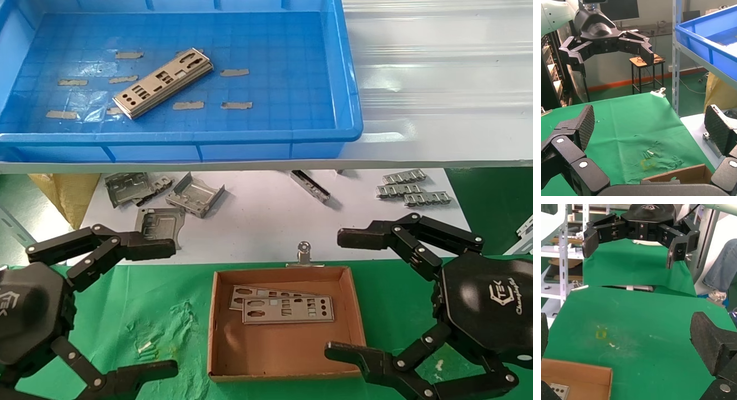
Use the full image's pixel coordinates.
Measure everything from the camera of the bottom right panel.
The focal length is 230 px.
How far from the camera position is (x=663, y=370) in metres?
0.608

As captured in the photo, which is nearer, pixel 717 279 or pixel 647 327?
pixel 647 327

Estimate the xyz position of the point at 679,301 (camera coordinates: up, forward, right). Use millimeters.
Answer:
(2, 908, 153)

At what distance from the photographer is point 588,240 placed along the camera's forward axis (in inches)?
10.78

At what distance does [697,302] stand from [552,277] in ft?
4.542

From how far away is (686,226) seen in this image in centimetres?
30.8

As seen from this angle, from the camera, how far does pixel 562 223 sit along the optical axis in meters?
0.652

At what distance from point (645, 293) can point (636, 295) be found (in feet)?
0.145

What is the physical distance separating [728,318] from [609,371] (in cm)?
52.5

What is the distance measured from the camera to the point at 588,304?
0.808 meters

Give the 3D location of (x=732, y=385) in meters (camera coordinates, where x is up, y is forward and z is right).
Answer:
(-0.033, 0.094, 0.036)

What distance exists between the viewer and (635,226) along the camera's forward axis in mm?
323

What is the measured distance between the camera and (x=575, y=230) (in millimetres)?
1718

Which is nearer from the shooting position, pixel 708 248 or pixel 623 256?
pixel 623 256

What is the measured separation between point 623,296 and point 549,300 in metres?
1.597

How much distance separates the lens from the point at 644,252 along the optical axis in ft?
4.528

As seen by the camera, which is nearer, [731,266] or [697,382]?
[697,382]
